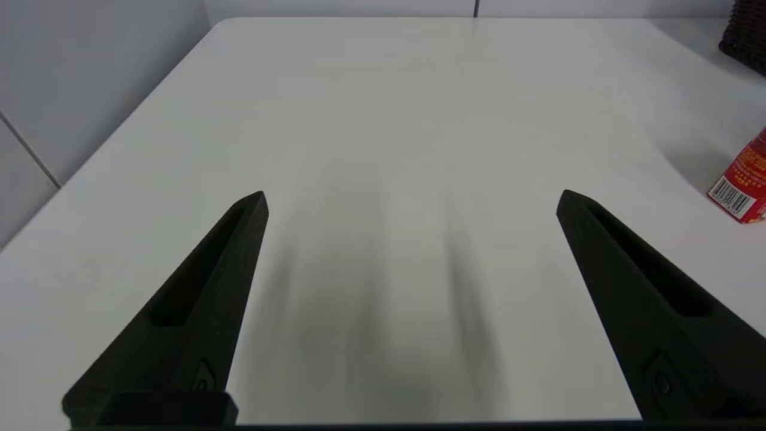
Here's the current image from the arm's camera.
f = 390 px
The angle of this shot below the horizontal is 44 degrees.
